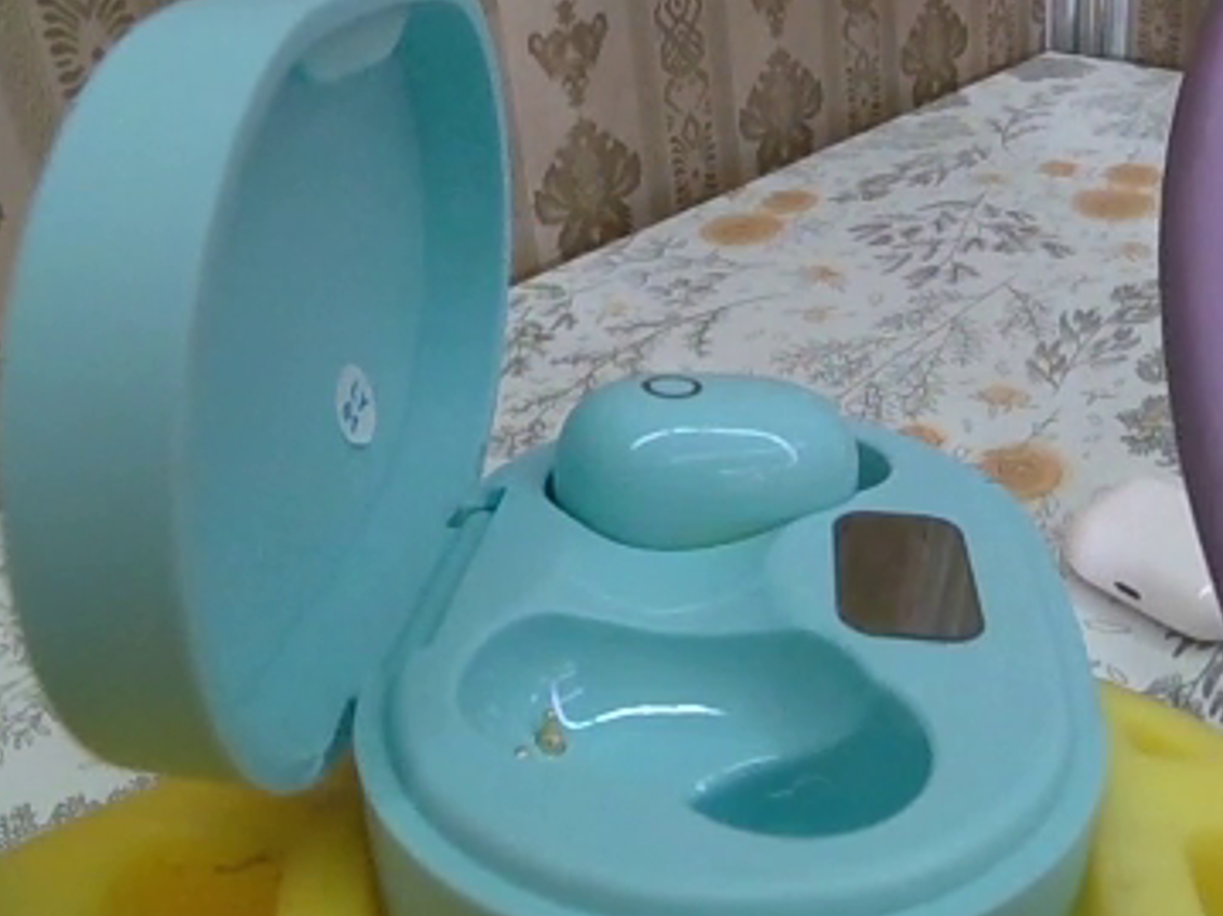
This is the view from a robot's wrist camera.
**The charging case is how far from the camera? Reply in plain English.**
The estimated depth of the charging case from the camera is 7.0 cm.

**Quick question, how long is the seated earbud? Reply in plain English.**
The span of the seated earbud along its longest direction is 2.0 cm.

**Report the depth value at the empty socket. Reply in plain English.**
In this image, the depth of the empty socket is roughly 7.4 cm.

**Looking at this photo, what's the depth of the seated earbud? Reply in plain English.**
The z-distance from the camera to the seated earbud is 8.5 cm.

